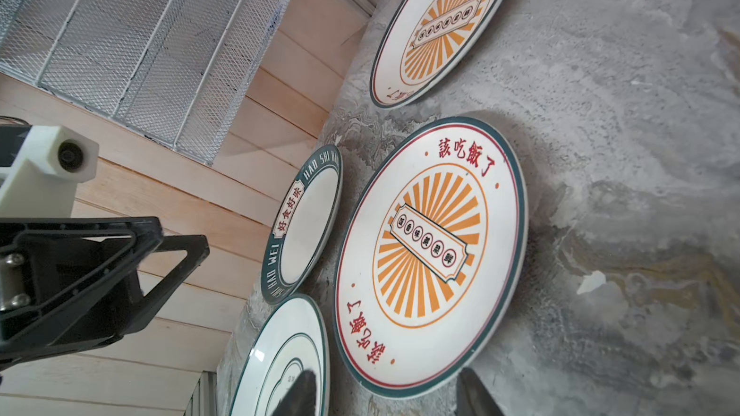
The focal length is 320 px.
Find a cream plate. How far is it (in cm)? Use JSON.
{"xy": [433, 251], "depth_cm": 21.1}
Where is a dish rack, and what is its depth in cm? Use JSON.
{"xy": [131, 19], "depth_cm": 39.4}
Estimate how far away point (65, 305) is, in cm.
16.3
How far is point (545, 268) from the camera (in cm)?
15.4
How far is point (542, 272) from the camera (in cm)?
15.3
